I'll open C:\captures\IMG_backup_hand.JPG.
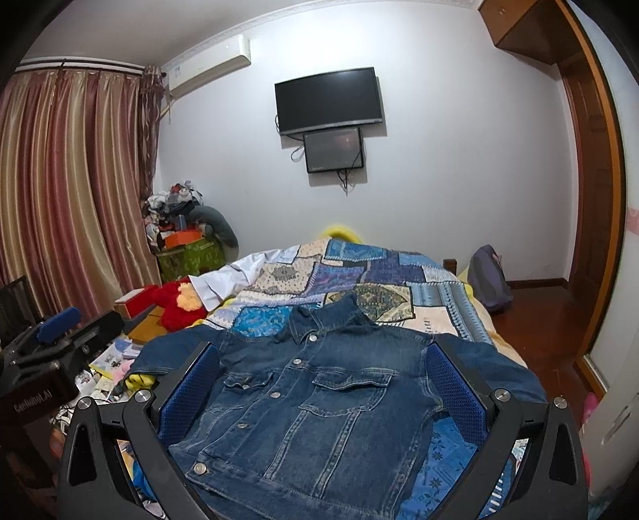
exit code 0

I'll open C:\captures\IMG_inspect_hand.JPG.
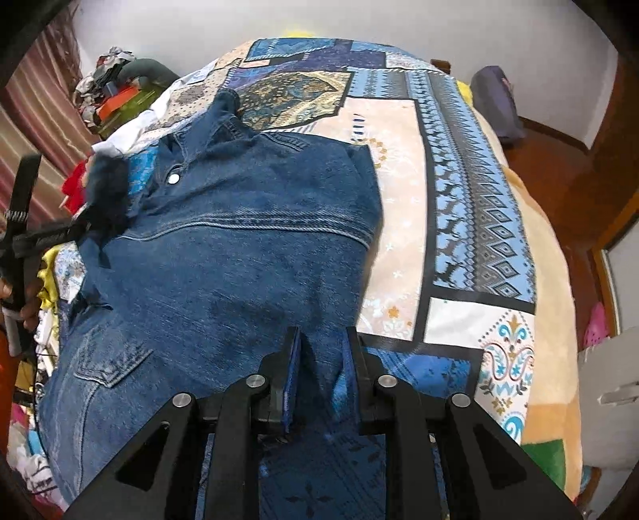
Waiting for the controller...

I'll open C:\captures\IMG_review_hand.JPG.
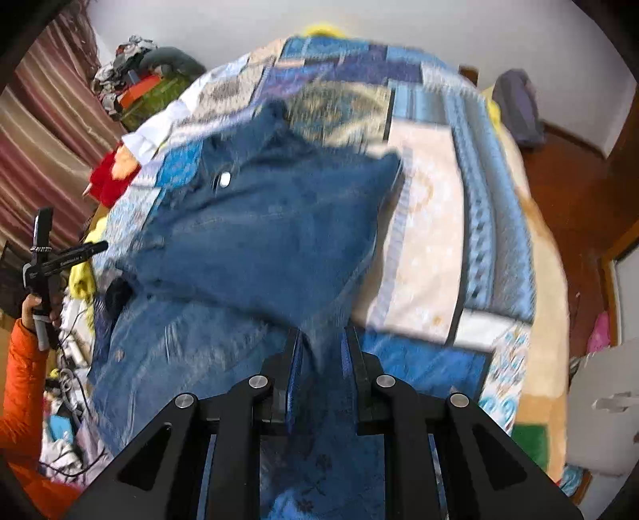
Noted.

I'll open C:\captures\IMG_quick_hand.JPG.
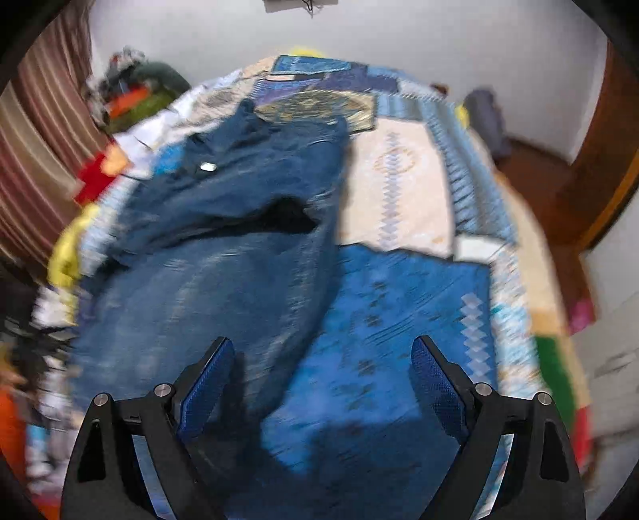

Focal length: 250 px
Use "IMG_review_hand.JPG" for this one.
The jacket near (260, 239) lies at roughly 0.25 m from the camera.
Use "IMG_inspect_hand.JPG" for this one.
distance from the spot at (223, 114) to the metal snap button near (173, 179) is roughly 0.12 m
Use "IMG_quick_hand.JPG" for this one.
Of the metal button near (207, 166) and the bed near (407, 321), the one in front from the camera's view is the bed.
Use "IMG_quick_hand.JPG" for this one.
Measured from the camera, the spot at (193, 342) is 0.14 m away.
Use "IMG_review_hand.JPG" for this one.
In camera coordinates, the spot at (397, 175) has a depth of 0.24 m.
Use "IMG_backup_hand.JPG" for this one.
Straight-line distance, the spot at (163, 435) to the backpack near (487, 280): 1.78 m.
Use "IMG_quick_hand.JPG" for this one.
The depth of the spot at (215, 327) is 0.14 m.
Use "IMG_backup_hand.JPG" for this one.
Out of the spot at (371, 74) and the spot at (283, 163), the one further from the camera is the spot at (283, 163).
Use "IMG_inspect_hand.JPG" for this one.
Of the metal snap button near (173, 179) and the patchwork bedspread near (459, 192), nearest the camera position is the patchwork bedspread.
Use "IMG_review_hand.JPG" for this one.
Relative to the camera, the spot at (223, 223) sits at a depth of 0.29 m.
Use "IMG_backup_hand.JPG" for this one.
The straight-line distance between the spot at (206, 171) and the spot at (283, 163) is 0.74 m.
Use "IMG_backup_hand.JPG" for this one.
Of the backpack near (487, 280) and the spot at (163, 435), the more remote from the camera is the backpack near (487, 280).
